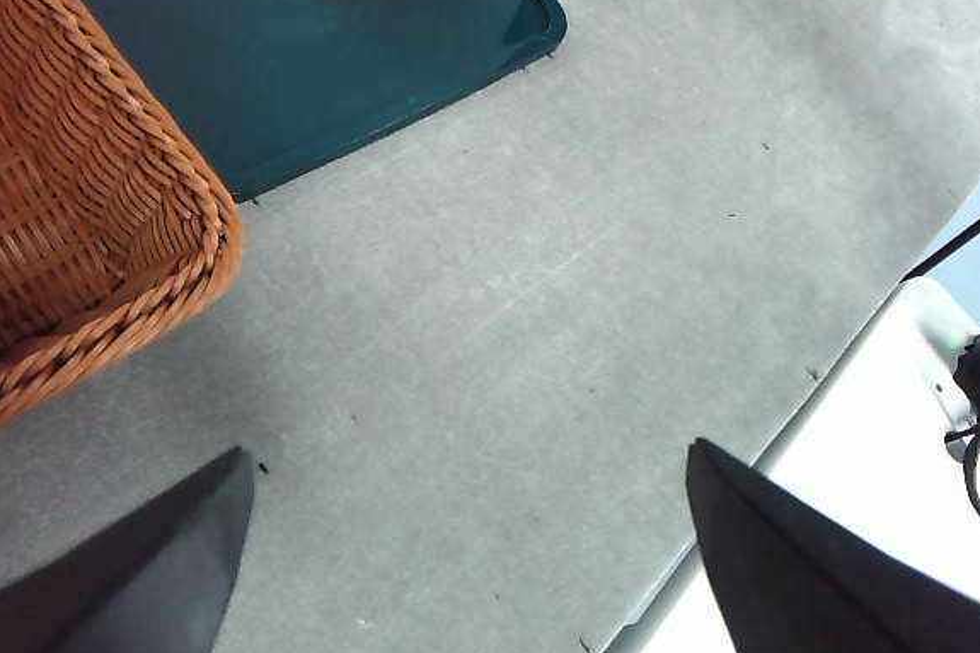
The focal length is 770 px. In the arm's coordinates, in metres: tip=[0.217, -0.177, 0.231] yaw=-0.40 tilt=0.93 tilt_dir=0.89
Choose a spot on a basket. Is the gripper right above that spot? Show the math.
Basket: pixel (106, 231)
Going straight down, the gripper lands at: (286, 617)
Error right in the image: about -0.091 m
Error up in the image: about 0.136 m
Image right, in the arm's axes = (cos(yaw), sin(yaw)) = (cos(-0.40), sin(-0.40)) = (0.921, -0.389)
Image up, in the arm's axes = (-sin(yaw), cos(yaw)) = (0.389, 0.921)
Move = error right * image right + error up * image up = -0.091 * (0.921, -0.389) + 0.136 * (0.389, 0.921) = (-0.031, 0.161) m
Target = tip + move = (0.217, -0.177) + (-0.031, 0.161) = (0.186, -0.016) m
Distance to move = sqrt((-0.031)^2 + 0.161^2) = 0.164 m
Lined up (within 0.02 m)? 0.164 >= 0.02, so no
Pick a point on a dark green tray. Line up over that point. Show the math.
Dark green tray: pixel (302, 12)
Going straight down, the gripper lands at: (286, 617)
Error right in the image: about -0.028 m, after correcting for the viewing angle (in raw pixels, the point is right of the landing spot)
Error up in the image: about 0.290 m
Image right, in the arm's axes = (cos(yaw), sin(yaw)) = (cos(-0.40), sin(-0.40)) = (0.921, -0.389)
Image up, in the arm's axes = (-sin(yaw), cos(yaw)) = (0.389, 0.921)
Move = error right * image right + error up * image up = -0.028 * (0.921, -0.389) + 0.290 * (0.389, 0.921) = (0.087, 0.278) m
Target = tip + move = (0.217, -0.177) + (0.087, 0.278) = (0.304, 0.101) m
Distance to move = sqrt(0.087^2 + 0.278^2) = 0.291 m
Lined up already (within 0.02 m)? 0.291 >= 0.02, so no
